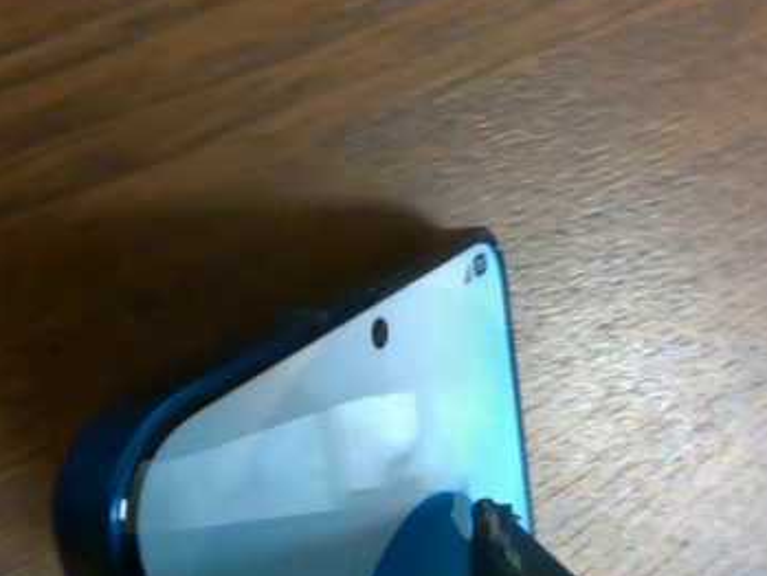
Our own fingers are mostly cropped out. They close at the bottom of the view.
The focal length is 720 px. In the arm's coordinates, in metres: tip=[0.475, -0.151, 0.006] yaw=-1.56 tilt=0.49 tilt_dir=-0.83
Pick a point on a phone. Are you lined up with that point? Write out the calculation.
Phone: at (269, 486)
Spot straight below the gripper: (339, 550)
Error right in the picture ≈ -0.015 m
Error up in the picture ≈ 0.019 m
Picture right, in the arm's axes = (cos(yaw), sin(yaw)) = (cos(-1.56), sin(-1.56)) = (0.011, -1.000)
Picture up, in the arm's axes = (-sin(yaw), cos(yaw)) = (1.000, 0.011)
Move = error right × picture right + error up × picture up = -0.015 × (0.011, -1.000) + 0.019 × (1.000, 0.011) = (0.019, 0.015) m
Goal = tip + move = (0.475, -0.151) + (0.019, 0.015) = (0.494, -0.136) m
Distance to move = √(0.019² + 0.015²) = 0.024 m
Lined up (within 0.02 m)? 0.024 ≥ 0.02, so no
